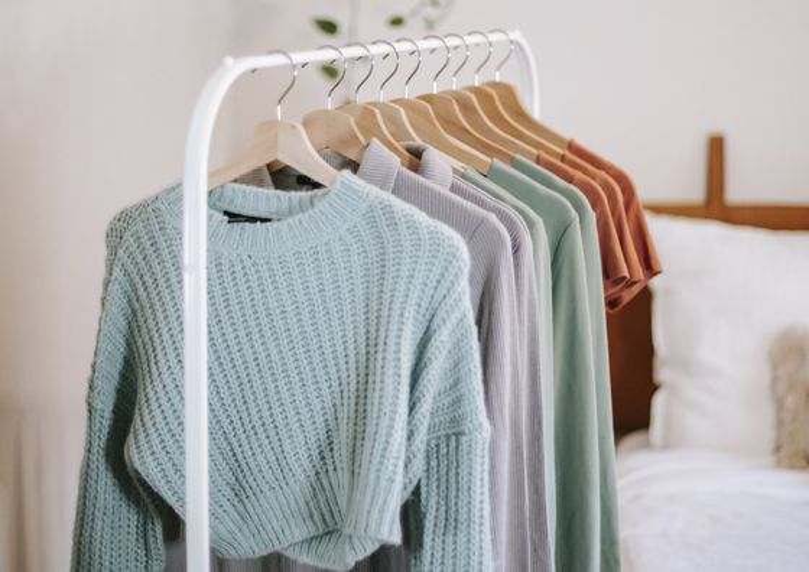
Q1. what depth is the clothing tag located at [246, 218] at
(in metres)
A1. It's about 2.056 metres away.

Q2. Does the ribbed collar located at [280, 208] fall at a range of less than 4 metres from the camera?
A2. Yes

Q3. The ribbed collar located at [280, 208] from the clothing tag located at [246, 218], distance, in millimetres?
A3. It's about 92 millimetres.

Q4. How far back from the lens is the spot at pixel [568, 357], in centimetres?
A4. 228.6 centimetres, roughly.

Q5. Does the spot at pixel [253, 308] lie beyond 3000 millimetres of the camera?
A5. No

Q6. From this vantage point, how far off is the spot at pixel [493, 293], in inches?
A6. Estimated at 80.5 inches.

